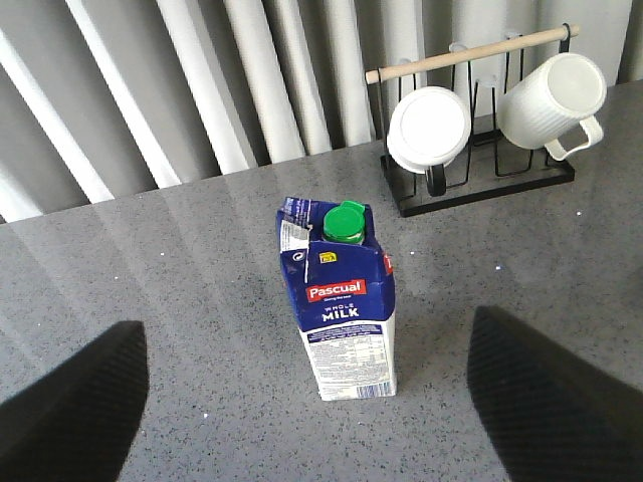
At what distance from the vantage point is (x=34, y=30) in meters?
0.65

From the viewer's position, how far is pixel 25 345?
23.86 inches

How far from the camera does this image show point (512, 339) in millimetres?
86

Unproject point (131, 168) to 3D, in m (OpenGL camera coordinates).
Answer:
(-0.316, 0.084, -0.820)

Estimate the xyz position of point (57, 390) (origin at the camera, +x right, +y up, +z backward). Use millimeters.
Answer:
(-40, -26, -74)

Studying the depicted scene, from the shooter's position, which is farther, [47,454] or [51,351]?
[51,351]

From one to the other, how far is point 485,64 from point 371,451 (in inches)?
19.72

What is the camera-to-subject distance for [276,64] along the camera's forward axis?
0.71 m

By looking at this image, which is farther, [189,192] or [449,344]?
[189,192]

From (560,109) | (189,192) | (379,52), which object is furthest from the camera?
(189,192)

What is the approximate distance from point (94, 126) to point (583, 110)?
0.67 meters

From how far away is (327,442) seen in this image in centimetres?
44.8

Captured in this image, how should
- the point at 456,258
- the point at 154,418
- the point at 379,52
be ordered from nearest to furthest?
1. the point at 154,418
2. the point at 456,258
3. the point at 379,52

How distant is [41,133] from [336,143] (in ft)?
1.53

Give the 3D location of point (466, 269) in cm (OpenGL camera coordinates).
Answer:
(16.8, -5.9, -57.4)

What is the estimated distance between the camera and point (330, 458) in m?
0.44

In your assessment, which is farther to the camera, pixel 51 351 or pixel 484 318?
pixel 51 351

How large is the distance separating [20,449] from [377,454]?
0.42 m

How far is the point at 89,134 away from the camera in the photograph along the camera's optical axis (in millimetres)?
755

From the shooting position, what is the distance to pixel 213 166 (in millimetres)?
850

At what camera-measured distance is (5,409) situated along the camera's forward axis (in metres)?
0.07

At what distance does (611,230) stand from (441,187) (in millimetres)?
201

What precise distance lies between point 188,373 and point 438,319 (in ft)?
0.90
